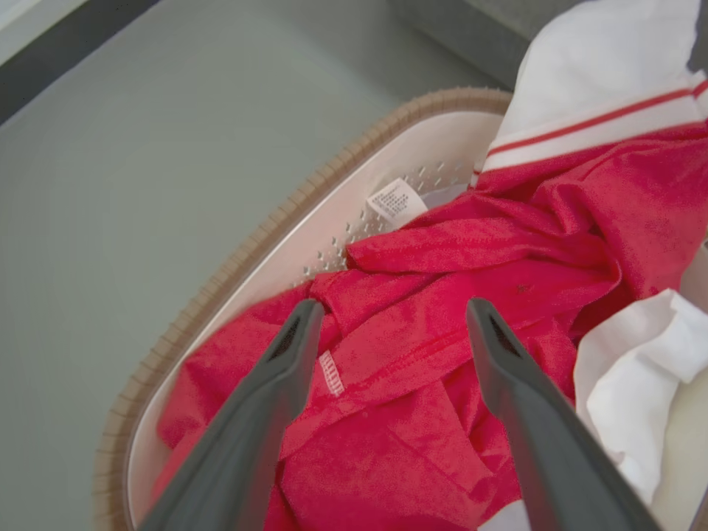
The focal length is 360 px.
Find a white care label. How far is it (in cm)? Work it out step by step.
Position in the image: (395, 200)
Endpoints: (380, 215), (415, 191)
Size in pixels = sqrt((415 - 380)**2 + (215 - 191)**2) = 42 px
Actual size ~ 2.9 cm
Depth = focal length * actual size / size in pixels = 360 * 2.9 / 42 = 24.9 cm
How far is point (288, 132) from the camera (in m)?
0.390
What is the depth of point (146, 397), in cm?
16.8
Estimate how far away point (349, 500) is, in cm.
17.4
